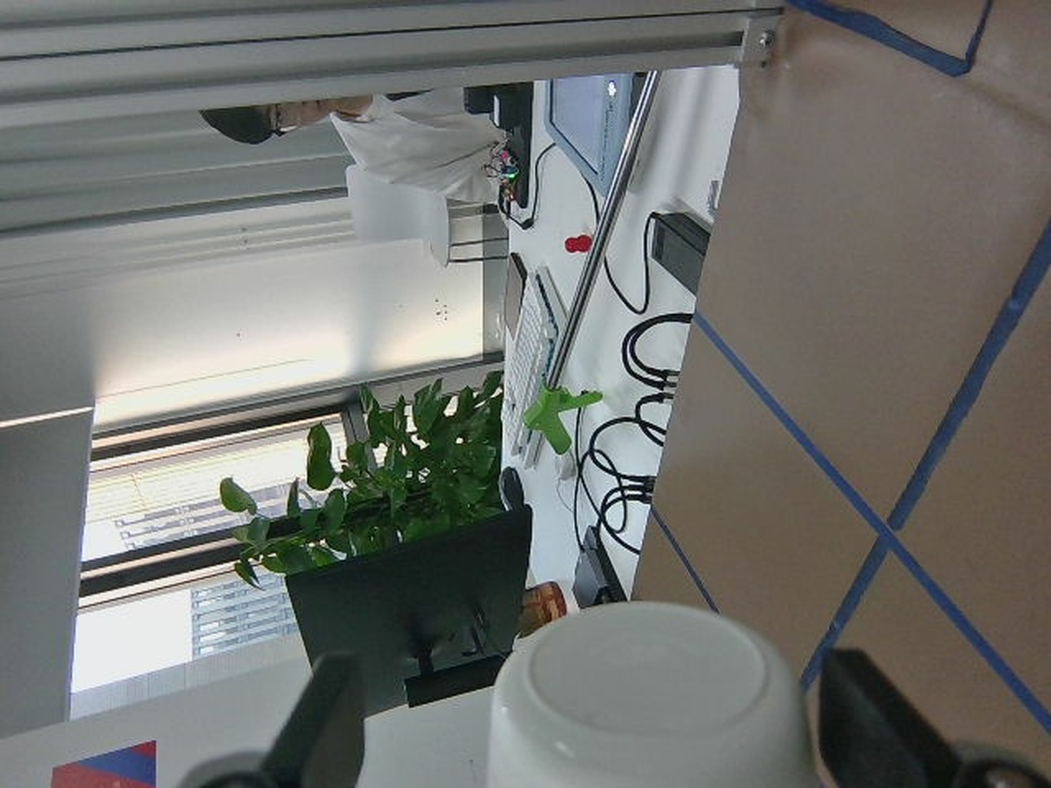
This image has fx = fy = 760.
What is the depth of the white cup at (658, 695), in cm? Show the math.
Actual size ≈ 6.2 cm
Opposite edges: (495, 695), (800, 695)
Size in pixels = 800 - 495 = 305 px
Depth = focal length × actual size / size in pixels = 760 × 6.2 / 305 = 15.4 cm
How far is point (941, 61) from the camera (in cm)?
35.8
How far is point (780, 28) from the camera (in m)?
0.446
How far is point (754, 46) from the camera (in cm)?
45.0
